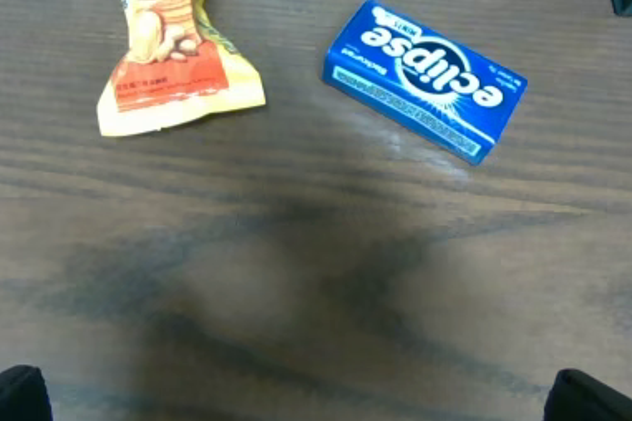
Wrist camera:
From the camera's view, which way should the gripper move to reach the yellow-orange snack packet at (183, 78): left or right?
=> left
If you read the photo like a line of English text, does the yellow-orange snack packet at (183, 78) come after or before the middle?
=> before
